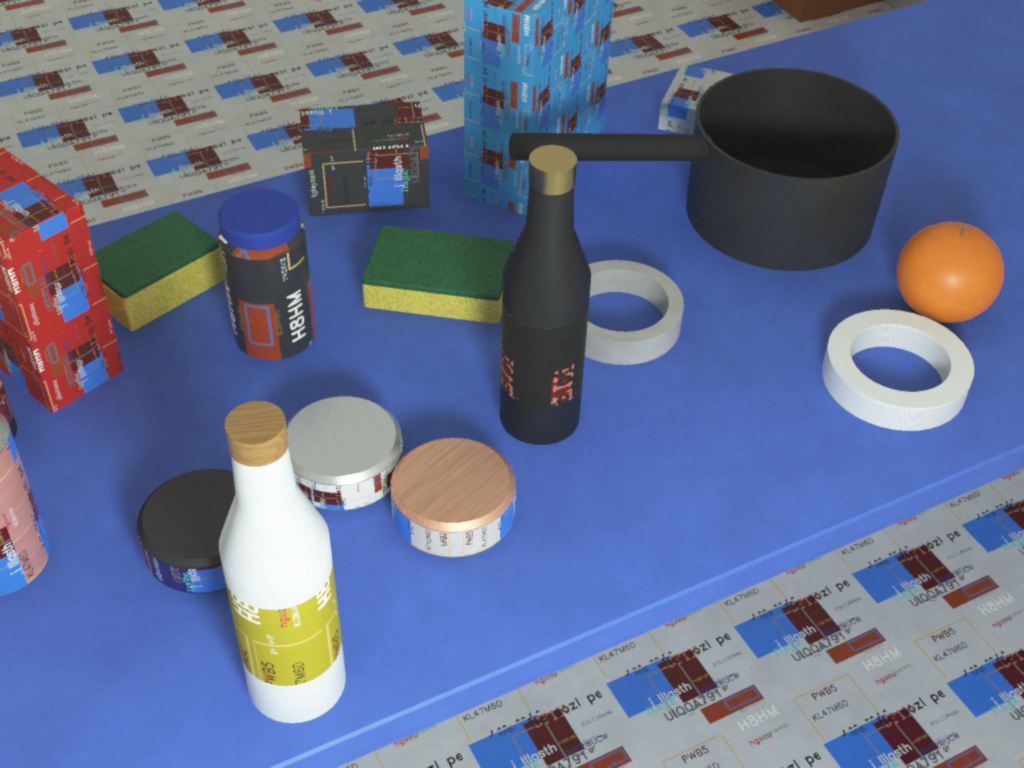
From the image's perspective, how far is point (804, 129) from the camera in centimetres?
121.2

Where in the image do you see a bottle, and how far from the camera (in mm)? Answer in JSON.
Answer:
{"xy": [279, 574], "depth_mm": 708}

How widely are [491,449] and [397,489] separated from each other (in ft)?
0.241

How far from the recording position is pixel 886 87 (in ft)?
4.385

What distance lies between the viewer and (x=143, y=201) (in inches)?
85.68

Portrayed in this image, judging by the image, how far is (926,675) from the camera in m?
1.556

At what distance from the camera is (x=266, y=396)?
3.296ft

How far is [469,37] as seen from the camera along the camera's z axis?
3.539ft

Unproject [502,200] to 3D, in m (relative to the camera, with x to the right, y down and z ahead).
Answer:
(-0.008, -0.162, 1.173)

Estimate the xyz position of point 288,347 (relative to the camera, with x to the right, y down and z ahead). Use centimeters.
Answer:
(-17.1, -2.8, 102.0)

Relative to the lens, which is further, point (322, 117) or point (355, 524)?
point (322, 117)

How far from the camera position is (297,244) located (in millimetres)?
968

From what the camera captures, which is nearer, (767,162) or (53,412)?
(53,412)

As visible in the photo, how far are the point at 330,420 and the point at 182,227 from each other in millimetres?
253

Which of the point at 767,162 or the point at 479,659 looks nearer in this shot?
the point at 479,659

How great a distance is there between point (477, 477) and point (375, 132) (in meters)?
0.379

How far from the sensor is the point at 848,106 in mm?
1173

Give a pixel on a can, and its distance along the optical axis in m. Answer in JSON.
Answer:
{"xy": [344, 452], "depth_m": 0.918}
